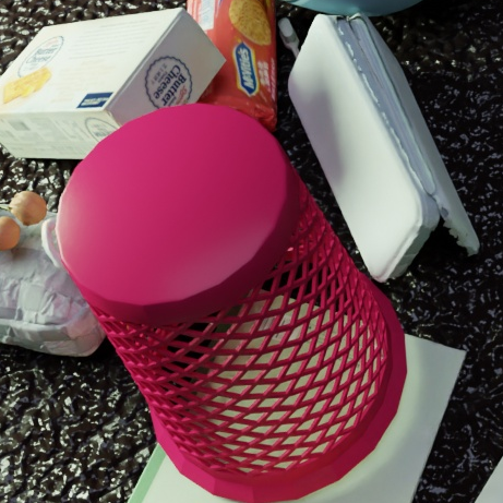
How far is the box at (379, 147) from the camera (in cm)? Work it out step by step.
Endpoints: (284, 20), (398, 277)
True span ≈ 21.4 cm
Span in the image = √((398 − 284)² + (277 − 20)²) = 281 px
Focal length ≈ 1000 px
Depth = focal length × true span ÷ span in the image = 1000 × 21.4 ÷ 281 = 76.2 cm
